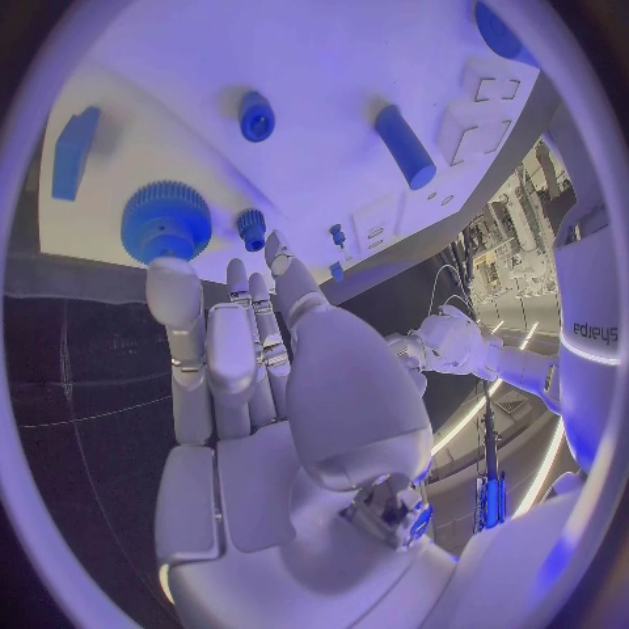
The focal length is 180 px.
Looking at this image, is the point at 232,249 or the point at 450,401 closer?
the point at 232,249

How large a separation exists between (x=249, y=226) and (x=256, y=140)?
7.4cm

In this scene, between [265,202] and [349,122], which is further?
[265,202]

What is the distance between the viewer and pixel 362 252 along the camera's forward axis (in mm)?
280

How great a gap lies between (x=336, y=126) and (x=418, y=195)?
15.6 cm

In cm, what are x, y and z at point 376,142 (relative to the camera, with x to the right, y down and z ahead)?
(4.3, -8.7, 8.6)

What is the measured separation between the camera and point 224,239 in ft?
0.449

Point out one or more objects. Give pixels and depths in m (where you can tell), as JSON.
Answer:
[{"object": "knurled blue wheel", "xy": [164, 223], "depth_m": 0.074}, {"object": "small blue peg", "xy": [250, 227], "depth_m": 0.123}, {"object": "board", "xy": [328, 67]}]

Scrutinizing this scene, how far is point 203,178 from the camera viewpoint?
0.080m

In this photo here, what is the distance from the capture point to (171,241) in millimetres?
81

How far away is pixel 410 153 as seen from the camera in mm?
64

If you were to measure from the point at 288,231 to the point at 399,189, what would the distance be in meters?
0.123

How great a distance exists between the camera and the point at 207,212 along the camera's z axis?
0.314 feet

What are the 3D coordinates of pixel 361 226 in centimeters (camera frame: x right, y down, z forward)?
(6.4, -8.5, 19.8)

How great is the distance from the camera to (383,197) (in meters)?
0.162

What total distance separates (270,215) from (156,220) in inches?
3.45

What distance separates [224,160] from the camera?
0.253 ft
